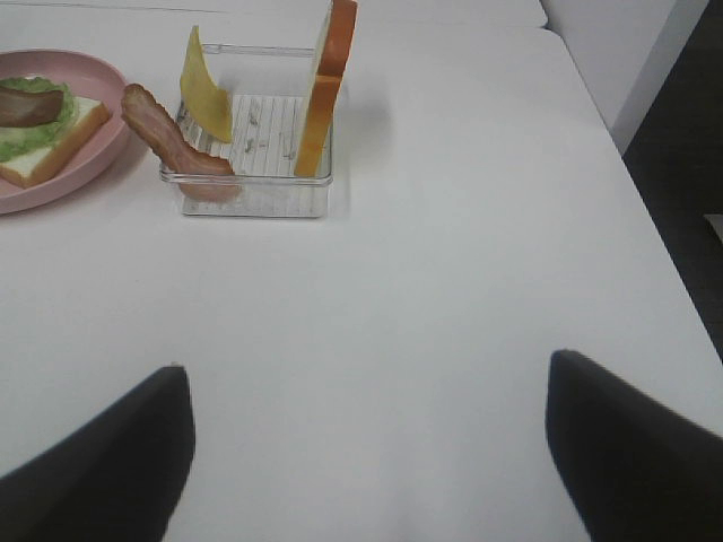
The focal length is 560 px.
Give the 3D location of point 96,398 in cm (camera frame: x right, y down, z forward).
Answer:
(-16.7, 9.3, 36.0)

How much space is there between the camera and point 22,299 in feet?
1.326

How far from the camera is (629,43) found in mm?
544

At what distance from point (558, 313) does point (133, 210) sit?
1.133 feet

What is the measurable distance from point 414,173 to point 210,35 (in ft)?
0.990

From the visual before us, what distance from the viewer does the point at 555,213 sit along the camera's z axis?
48.9 centimetres

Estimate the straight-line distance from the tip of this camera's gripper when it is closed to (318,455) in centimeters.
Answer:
24.3

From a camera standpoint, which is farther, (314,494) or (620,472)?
(314,494)

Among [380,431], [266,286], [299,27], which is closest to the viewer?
[380,431]

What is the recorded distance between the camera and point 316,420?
35.7 cm

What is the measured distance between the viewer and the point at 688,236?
1.429 metres

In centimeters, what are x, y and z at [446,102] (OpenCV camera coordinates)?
(8.8, -15.4, 58.6)

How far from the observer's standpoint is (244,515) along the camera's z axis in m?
0.320

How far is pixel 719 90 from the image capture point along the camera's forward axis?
1.645m

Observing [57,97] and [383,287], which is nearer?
[383,287]

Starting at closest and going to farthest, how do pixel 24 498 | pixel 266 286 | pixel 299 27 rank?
pixel 24 498
pixel 266 286
pixel 299 27

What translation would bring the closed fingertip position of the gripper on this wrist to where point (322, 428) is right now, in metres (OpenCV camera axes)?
(-0.025, 0.080, 0.234)

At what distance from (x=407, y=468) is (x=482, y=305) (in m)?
0.136

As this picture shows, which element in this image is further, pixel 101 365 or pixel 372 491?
pixel 101 365

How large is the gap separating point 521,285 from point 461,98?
0.241m

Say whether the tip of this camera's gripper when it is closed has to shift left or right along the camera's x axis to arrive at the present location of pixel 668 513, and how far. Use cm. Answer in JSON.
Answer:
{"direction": "right", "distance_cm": 4.2}

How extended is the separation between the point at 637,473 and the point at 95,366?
0.361m

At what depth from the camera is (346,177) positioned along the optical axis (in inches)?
19.88

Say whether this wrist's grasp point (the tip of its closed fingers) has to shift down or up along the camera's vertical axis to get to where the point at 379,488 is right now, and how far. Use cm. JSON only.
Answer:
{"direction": "down", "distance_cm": 10.8}

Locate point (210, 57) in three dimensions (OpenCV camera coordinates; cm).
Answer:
(-14.6, -18.7, 54.8)

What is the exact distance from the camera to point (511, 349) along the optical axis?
1.309ft

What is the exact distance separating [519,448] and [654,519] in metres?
0.289
